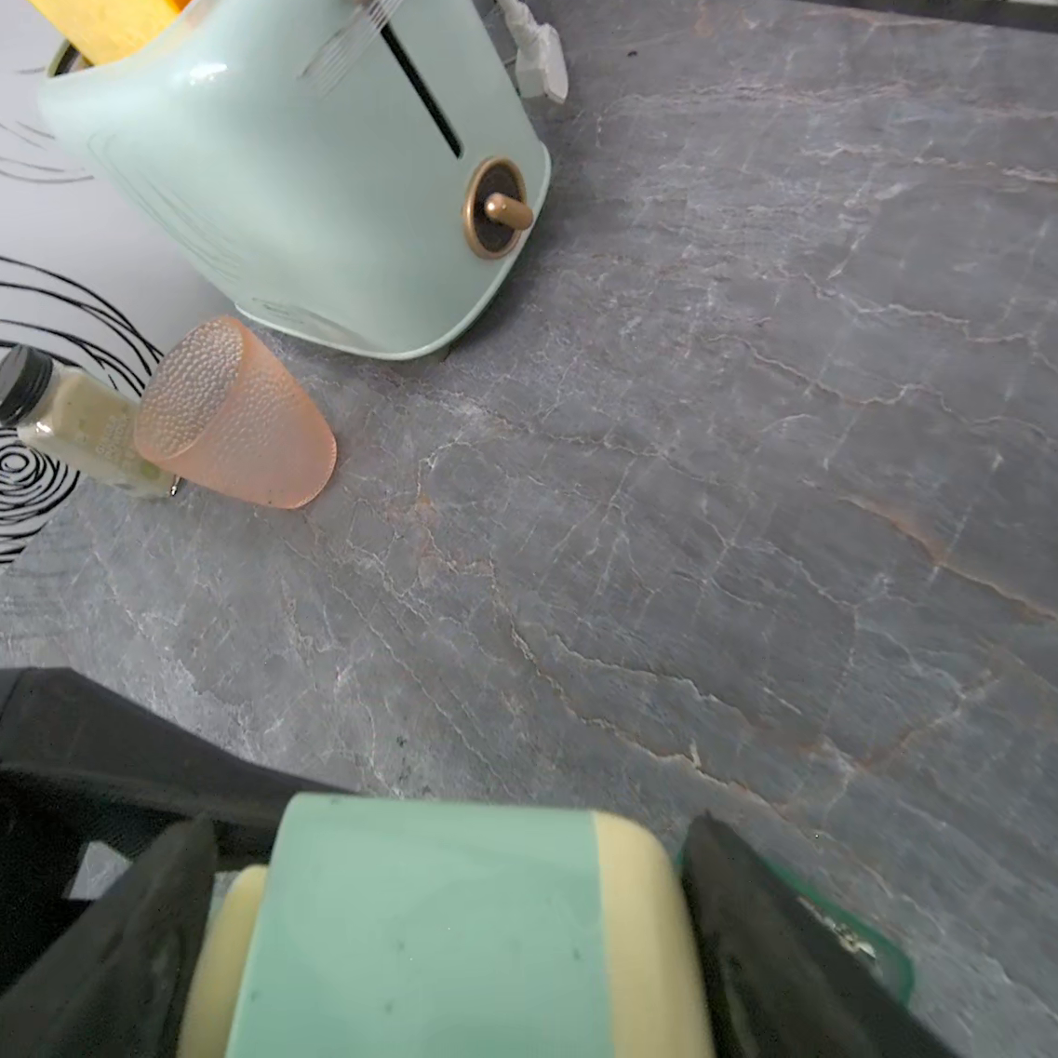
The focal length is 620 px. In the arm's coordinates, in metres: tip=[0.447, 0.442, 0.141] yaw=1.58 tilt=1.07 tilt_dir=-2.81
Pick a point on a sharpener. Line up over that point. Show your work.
Sharpener: pixel (421, 947)
Spot straight below the gripper: (451, 853)
Error right in the image ≈ 0.002 m
Error up in the image ≈ -0.010 m
Image right, in the arm's axes = (cos(yaw), sin(yaw)) = (cos(1.58), sin(1.58)) = (-0.009, 1.000)
Image up, in the arm's axes = (-sin(yaw), cos(yaw)) = (-1.000, -0.009)
Move = error right * image right + error up * image up = 0.002 * (-0.009, 1.000) + (-0.010) * (-1.000, -0.009) = (0.010, 0.002) m
New position = tip + move = (0.447, 0.442) + (0.010, 0.002) = (0.457, 0.444) m
Length of the move = sqrt(0.010^2 + 0.002^2) = 0.010 m
Lined up before the move (within 0.02 m)? 0.010 < 0.02, so yes
